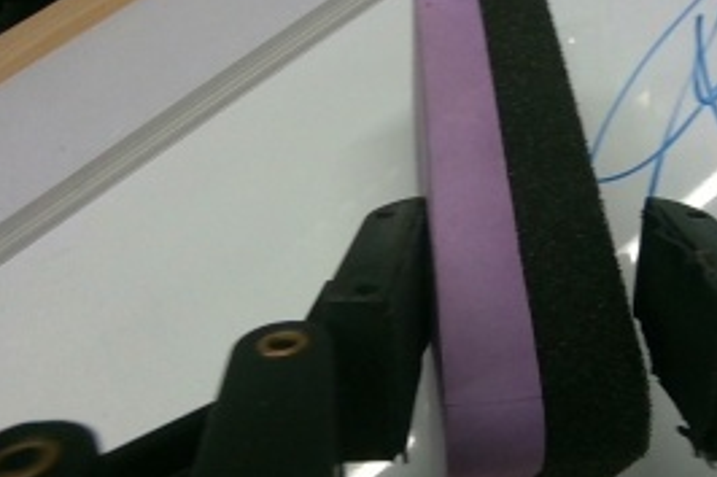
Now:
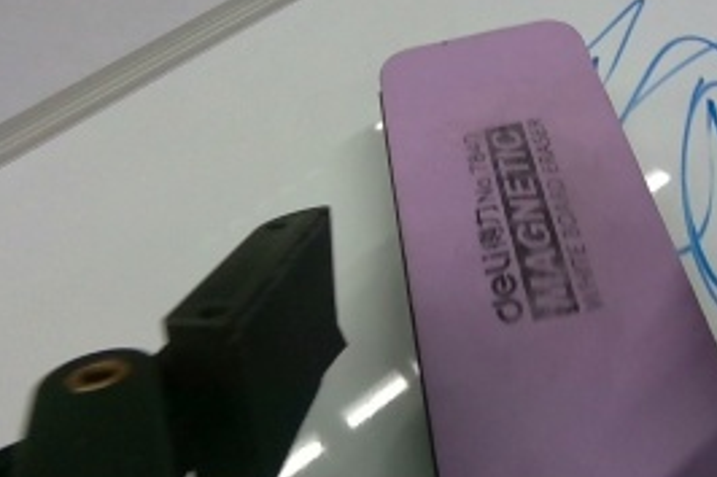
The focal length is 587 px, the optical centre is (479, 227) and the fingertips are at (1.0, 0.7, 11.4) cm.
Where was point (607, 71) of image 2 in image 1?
[712, 29]
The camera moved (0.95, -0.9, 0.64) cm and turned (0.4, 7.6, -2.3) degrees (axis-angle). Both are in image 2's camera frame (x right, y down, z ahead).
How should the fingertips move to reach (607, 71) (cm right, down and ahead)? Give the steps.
Match in image 1: (712, 29)
Lens distortion: small
Corrected for the turn = (712, 29) rotated by (-0.4, -7.6, 2.3) degrees = (633, 49)
Shift in x = 633 − 607 = 26 px
Pixels from centre = 633 − 479 = 154 px
Depth = (focal length × move right − pixels from centre × move ahead) ÷ shift = (587 × 0.95 − 154 × 0.64) ÷ 26 = (557.65 − 98.56) ÷ 26 = 459.09 ÷ 26 = 17.7 cm
Right of the camera = (x − centre x) × depth ÷ focal length = (607 − 479) × 17.7 ÷ 587 = 3.9 cm
Down from the camera = (y − centre y) × depth ÷ focal length = (71 − 227) × 17.7 ÷ 587 = -4.7 cm
From the fingertips = (right, down, depth) − fingertips = (3.9, -4.7, 17.7) − (1.0, 0.7, 11.4) = (2.9, -5.4, 6.3) cm
Is that point where the fingertips would close? no
